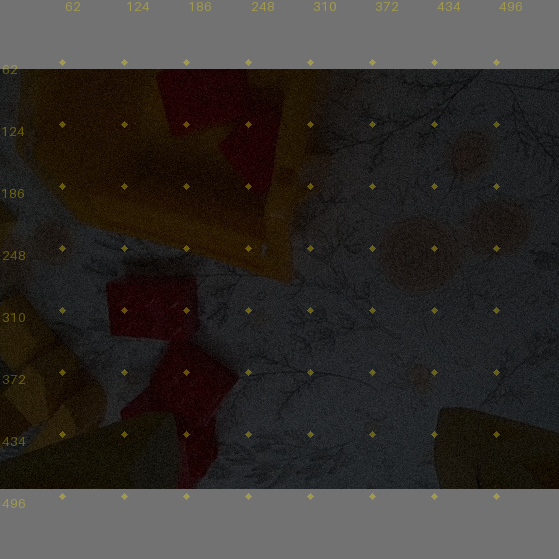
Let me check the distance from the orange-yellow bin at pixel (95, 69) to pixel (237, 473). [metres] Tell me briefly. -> Looks like 0.243 metres.
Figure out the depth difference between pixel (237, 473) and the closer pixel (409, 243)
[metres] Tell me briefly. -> I'd say 0.067 metres.
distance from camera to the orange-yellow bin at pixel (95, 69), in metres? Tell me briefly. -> 0.228 metres or so.
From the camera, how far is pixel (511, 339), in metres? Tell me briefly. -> Somewhere near 0.248 metres.
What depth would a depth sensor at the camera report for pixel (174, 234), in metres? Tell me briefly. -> About 0.239 metres from the camera.
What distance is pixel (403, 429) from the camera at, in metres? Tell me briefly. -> Around 0.277 metres.
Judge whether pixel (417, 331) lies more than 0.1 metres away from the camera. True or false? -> True
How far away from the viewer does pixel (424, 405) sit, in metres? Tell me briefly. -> It's roughly 0.270 metres from the lens.
